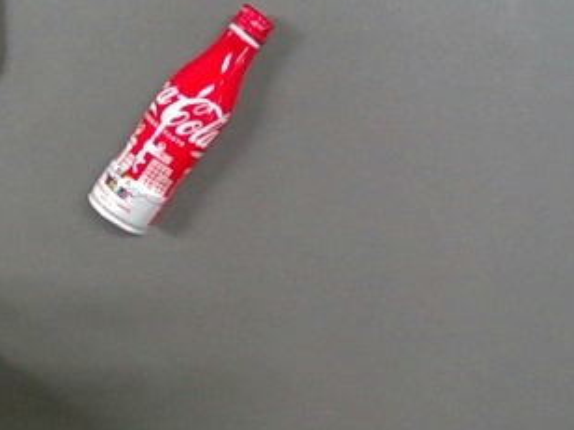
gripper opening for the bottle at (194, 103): 50 mm
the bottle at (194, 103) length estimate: 185 mm
